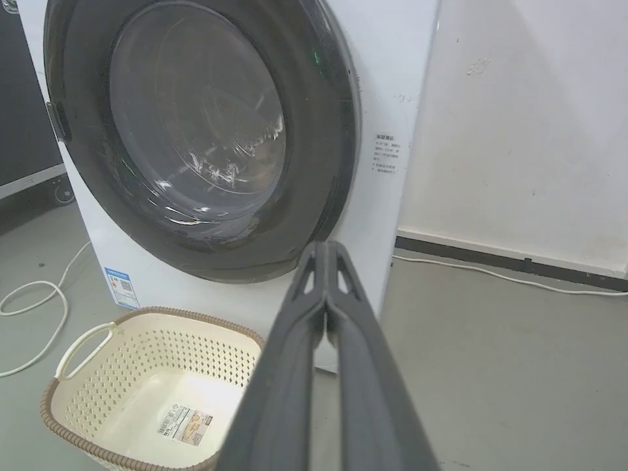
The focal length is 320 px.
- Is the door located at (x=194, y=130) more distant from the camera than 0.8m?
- nope
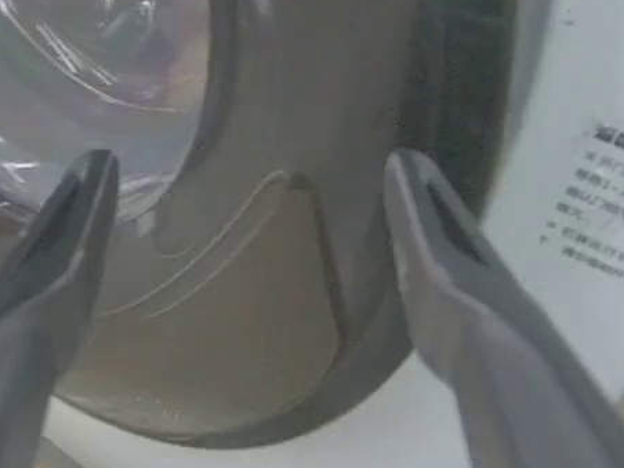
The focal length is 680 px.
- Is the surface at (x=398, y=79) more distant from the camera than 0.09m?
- yep
